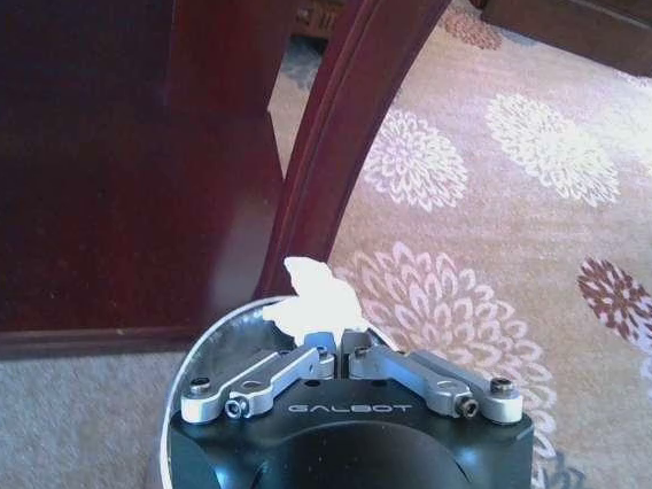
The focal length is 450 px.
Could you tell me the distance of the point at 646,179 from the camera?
1.376 meters

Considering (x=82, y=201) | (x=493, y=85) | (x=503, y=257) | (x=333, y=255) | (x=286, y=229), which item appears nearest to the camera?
(x=286, y=229)

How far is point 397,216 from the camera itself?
91.1 centimetres

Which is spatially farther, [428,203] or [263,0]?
[428,203]

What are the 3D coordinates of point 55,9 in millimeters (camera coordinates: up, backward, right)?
(339, -625, -390)

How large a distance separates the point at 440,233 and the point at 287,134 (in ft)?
1.243

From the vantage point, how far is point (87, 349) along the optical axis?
562 millimetres

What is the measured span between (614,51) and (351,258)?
1709 millimetres

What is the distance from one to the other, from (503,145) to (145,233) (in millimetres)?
965

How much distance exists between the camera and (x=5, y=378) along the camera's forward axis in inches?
20.77

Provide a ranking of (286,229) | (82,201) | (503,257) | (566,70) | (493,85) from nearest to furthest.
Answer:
1. (286,229)
2. (82,201)
3. (503,257)
4. (493,85)
5. (566,70)

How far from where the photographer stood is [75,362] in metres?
0.562

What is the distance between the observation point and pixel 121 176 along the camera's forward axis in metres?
0.664

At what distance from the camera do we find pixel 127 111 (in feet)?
2.393

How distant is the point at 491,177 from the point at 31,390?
1.010 m

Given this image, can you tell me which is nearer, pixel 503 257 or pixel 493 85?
pixel 503 257

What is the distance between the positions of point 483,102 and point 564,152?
10.59 inches

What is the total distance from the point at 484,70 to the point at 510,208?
24.19 inches

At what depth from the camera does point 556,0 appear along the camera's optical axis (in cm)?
165.6

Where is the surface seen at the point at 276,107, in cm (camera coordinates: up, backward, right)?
(30.5, -98.8, -11.1)

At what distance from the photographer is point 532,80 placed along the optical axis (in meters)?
1.517

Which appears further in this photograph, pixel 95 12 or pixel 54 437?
pixel 95 12

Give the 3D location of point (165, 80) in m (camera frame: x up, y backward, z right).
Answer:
(0.273, -0.735, -0.267)
